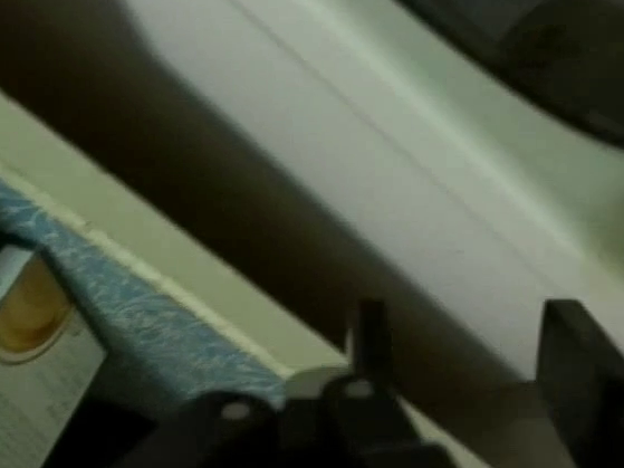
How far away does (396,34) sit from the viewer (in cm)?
31.0

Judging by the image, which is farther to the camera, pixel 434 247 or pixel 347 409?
pixel 434 247

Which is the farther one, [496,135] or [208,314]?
[496,135]

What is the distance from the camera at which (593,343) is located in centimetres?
14.6

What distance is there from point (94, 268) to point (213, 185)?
12.5 centimetres

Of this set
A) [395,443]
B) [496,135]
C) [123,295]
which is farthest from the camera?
[496,135]

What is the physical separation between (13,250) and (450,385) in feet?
0.963

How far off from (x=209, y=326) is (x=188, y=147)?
4.65 inches

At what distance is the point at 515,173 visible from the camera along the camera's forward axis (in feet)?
1.095

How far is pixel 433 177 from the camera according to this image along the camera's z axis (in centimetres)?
34.3

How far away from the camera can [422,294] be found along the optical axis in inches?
16.42

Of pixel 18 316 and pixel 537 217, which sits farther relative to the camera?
pixel 537 217

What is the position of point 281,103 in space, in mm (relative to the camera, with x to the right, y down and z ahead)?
(-12, -53, 339)

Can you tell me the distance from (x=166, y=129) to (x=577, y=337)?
0.879 feet

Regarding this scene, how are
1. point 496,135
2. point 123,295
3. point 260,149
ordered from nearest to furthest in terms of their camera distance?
point 123,295 → point 496,135 → point 260,149

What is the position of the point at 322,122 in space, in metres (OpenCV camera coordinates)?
(0.004, -0.046, 0.339)

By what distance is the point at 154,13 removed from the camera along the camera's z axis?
323 mm

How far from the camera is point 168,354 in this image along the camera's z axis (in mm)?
335

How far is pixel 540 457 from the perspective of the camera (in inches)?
19.26

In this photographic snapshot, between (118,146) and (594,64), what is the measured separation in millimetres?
242

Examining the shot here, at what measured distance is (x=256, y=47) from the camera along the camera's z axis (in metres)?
0.318

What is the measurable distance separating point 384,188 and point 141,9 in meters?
0.124

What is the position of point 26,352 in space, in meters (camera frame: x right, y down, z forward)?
(-0.101, 0.042, 0.287)
